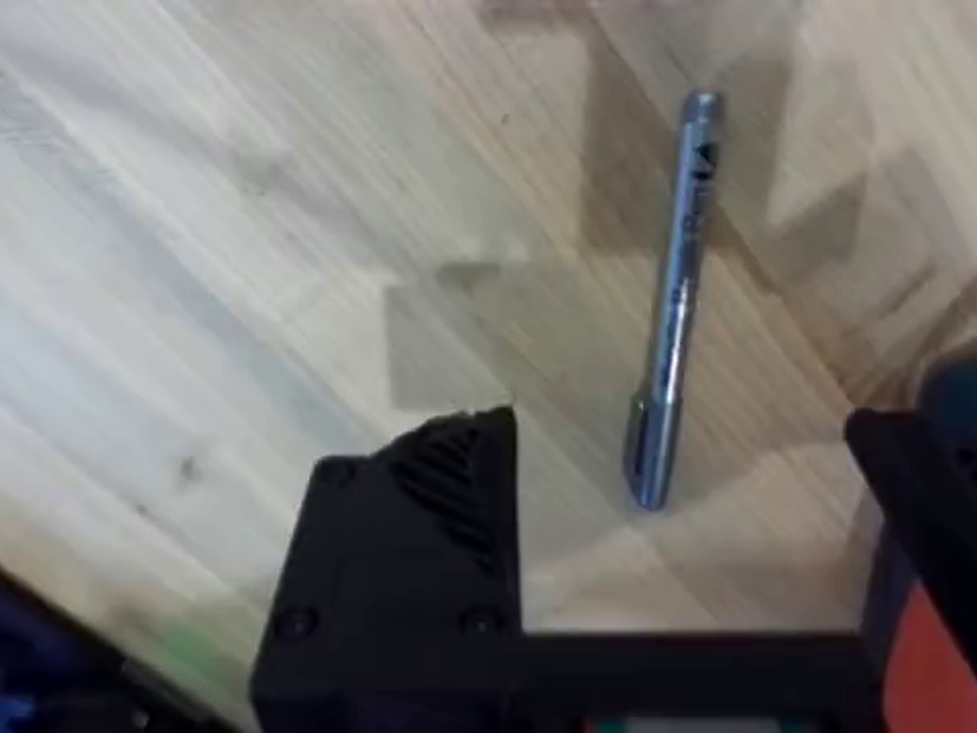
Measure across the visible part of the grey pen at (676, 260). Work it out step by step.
Physical size ≈ 14.0 cm
Edge pixels: (641, 506), (700, 93)
Apparent size = √((700 - 641)² + (506 - 93)²) = 417 px
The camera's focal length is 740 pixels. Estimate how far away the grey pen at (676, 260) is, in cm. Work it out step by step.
Distance = focal length × physical size / apparent size = 740 × 14.0 / 417 = 24.8 cm
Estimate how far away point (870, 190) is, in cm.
23.1
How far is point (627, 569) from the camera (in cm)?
29.4
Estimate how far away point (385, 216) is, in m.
0.230
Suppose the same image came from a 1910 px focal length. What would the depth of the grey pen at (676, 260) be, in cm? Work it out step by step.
Distance = focal length × physical size / apparent size = 1910 × 14.0 / 417 = 64.1 cm
